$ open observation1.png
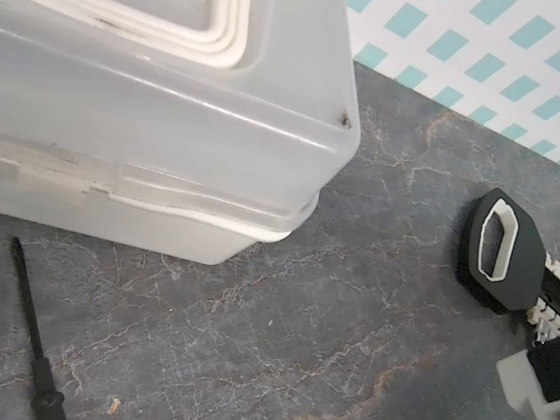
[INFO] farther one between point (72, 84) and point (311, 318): point (311, 318)
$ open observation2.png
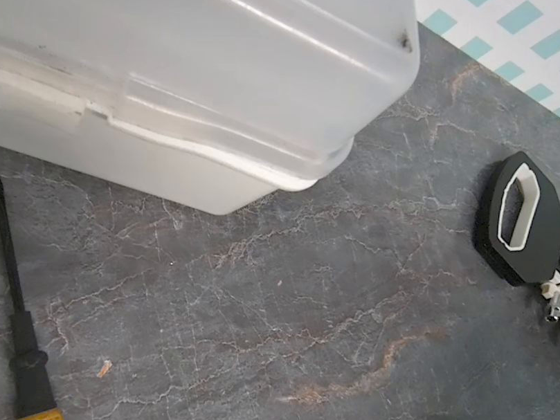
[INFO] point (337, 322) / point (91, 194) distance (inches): 7
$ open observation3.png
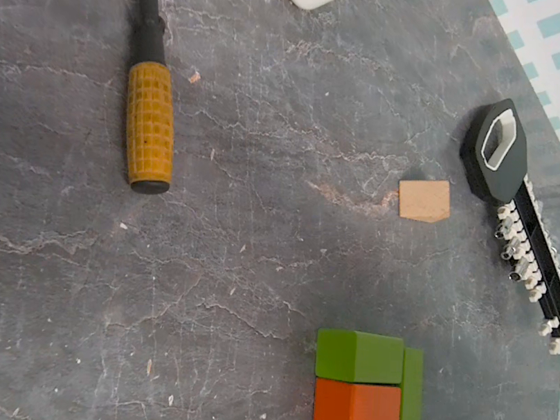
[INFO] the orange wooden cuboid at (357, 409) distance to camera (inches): 12
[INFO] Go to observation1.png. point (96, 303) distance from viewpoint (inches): 10
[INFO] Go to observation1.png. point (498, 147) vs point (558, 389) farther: point (498, 147)
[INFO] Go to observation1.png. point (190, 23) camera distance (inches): 8
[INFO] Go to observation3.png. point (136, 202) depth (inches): 9
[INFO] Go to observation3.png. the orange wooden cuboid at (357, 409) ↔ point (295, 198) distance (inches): 5
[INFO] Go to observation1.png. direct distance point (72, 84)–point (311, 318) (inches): 9
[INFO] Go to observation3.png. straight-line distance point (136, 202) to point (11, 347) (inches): 3
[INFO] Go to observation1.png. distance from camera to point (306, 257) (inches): 14
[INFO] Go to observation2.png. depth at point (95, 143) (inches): 8
